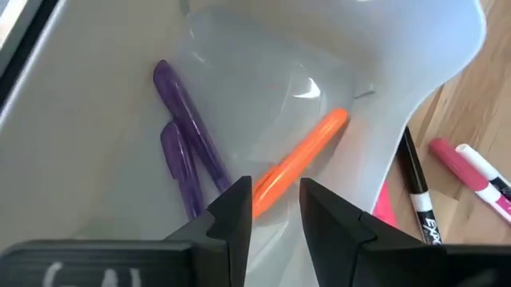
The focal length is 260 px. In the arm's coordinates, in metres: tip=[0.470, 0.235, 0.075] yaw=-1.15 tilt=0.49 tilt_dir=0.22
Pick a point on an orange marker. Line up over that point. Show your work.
Orange marker: pixel (299, 163)
Spot straight below the gripper: (267, 188)
Offset right in the image ≈ 0.020 m
Offset up in the image ≈ 0.015 m
Image right, in the arm's axes = (cos(yaw), sin(yaw)) = (cos(-1.15), sin(-1.15)) = (0.408, -0.913)
Image up, in the arm's axes = (-sin(yaw), cos(yaw)) = (0.913, 0.408)
Move = offset right × image right + offset up × image up = 0.020 × (0.408, -0.913) + 0.015 × (0.913, 0.408) = (0.022, -0.012) m
Goal = tip + move = (0.470, 0.235) + (0.022, -0.012) = (0.492, 0.223) m
Distance to move = √(0.022² + (-0.012)²) = 0.025 m
Lined up before the move (within 0.02 m)? 0.025 ≥ 0.02, so no
